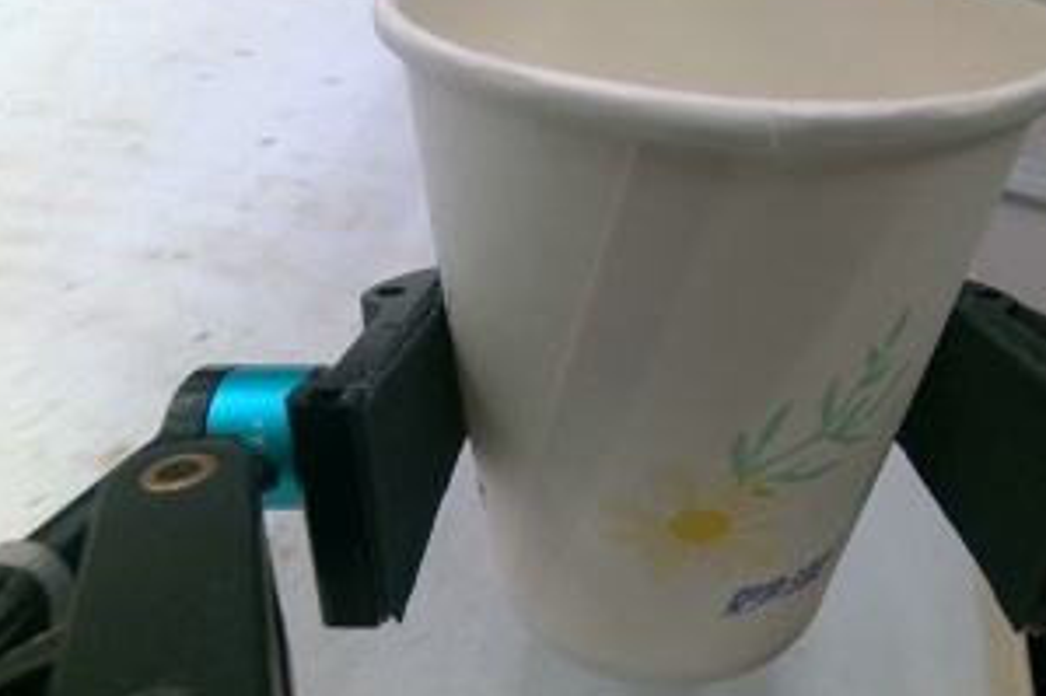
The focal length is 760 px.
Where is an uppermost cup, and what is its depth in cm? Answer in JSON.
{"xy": [757, 50], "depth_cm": 10.5}
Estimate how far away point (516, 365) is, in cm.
7.6
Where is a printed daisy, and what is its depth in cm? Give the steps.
Position in the image: (697, 529)
Edges: (611, 526), (768, 516)
Apparent size = sqrt((768 - 611)**2 + (526 - 516)**2) = 157 px
Physical size ~ 1.6 cm
Depth = focal length * physical size / apparent size = 760 * 1.6 / 157 = 7.7 cm
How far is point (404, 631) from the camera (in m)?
0.144
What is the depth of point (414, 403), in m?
0.082
